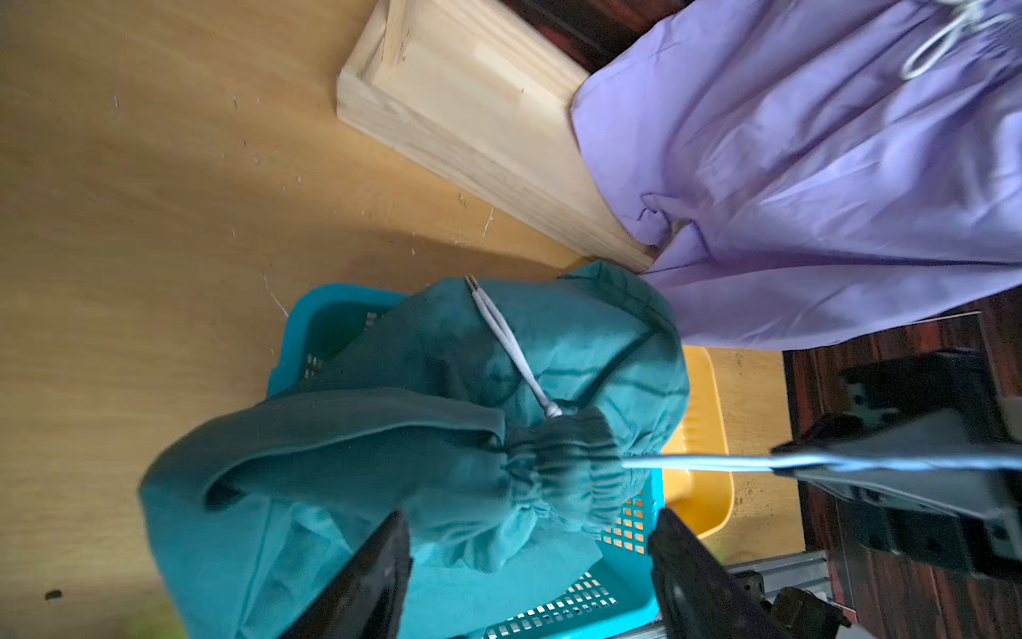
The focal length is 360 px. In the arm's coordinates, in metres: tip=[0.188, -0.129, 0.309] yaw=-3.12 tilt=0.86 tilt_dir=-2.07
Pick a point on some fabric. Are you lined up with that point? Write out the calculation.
Fabric: pixel (817, 182)
Spot straight below the gripper: (368, 449)
Gap right in the picture ≈ 0.329 m
Gap up in the picture ≈ 0.224 m
Picture right, in the arm's axes = (cos(yaw), sin(yaw)) = (cos(-3.12), sin(-3.12)) = (-1.000, -0.022)
Picture up, in the arm's axes = (-sin(yaw), cos(yaw)) = (0.022, -1.000)
Move = gap right × picture right + gap up × picture up = 0.329 × (-1.000, -0.022) + 0.224 × (0.022, -1.000) = (-0.324, -0.231) m
Target = tip + move = (0.188, -0.129) + (-0.324, -0.231) = (-0.136, -0.360) m
Length of the move = √((-0.324)² + (-0.231)²) = 0.398 m
Lined up (within 0.02 m)? 0.398 ≥ 0.02, so no
